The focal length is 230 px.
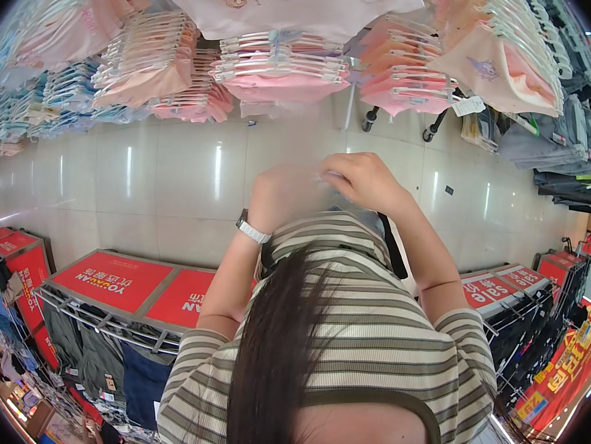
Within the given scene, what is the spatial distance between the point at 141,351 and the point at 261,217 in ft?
2.491

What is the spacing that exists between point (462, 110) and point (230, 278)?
571mm

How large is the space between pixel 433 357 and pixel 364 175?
0.755ft

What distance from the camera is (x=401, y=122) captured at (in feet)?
4.404

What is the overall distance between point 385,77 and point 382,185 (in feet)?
1.297

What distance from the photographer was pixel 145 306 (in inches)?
32.31

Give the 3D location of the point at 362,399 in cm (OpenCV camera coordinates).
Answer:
(5.6, 14.8, 14.1)

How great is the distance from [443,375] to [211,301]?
1.197 feet

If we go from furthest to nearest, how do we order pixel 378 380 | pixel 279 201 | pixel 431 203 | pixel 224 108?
pixel 431 203, pixel 224 108, pixel 279 201, pixel 378 380

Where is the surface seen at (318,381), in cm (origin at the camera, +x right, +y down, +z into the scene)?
(2.0, 13.5, 15.8)

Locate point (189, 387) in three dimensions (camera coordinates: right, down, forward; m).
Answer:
(-0.102, 0.162, 0.160)

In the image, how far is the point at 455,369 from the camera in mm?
146

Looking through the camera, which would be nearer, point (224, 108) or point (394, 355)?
point (394, 355)

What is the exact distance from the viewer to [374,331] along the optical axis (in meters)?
0.196

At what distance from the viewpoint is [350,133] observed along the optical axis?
52.49 inches

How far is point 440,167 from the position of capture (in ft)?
4.843

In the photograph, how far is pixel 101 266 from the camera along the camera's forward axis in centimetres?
102.3

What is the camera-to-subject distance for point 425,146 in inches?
56.04

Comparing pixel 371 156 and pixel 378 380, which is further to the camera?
pixel 371 156

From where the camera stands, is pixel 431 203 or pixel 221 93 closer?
pixel 221 93

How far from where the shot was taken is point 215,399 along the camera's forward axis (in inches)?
5.93

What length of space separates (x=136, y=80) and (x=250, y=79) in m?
0.299

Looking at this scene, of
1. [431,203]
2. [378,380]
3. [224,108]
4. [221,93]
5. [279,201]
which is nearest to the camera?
[378,380]
